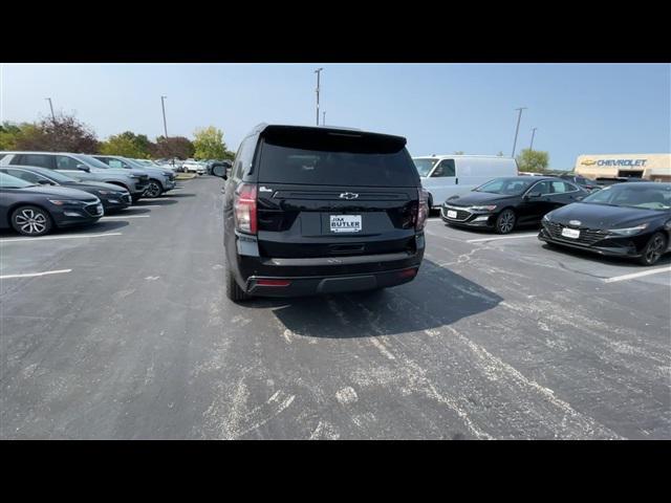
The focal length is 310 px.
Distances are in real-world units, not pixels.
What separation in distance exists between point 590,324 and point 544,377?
1.48 meters

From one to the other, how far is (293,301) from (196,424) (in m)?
1.89

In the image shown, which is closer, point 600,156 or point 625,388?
point 625,388

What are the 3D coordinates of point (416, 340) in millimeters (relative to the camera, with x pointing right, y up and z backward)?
(791, -863, -3008)

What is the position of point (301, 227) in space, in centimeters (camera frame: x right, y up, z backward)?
(-29, 20, -263)

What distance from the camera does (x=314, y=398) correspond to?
85.6 inches

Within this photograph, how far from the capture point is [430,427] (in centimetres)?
196

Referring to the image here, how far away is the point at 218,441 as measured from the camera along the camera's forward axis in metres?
1.79

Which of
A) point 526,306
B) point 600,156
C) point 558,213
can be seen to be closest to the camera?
point 526,306

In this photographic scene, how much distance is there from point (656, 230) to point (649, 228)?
8.4 inches

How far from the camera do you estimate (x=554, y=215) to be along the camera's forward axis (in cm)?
638

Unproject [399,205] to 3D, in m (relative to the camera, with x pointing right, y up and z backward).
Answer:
(0.63, 0.44, -3.00)

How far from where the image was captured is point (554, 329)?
10.8ft

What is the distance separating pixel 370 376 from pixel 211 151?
6775cm

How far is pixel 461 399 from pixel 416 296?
1.89 meters

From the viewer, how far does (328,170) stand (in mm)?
2785

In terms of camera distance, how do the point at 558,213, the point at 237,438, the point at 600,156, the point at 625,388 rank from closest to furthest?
1. the point at 237,438
2. the point at 625,388
3. the point at 558,213
4. the point at 600,156

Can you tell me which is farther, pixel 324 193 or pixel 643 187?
pixel 643 187

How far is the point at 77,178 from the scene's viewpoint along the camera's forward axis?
1009 cm

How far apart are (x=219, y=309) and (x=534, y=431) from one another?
3040 millimetres

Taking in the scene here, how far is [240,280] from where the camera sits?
2756 millimetres

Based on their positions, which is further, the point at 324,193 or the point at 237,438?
the point at 324,193

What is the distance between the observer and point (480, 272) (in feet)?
16.5
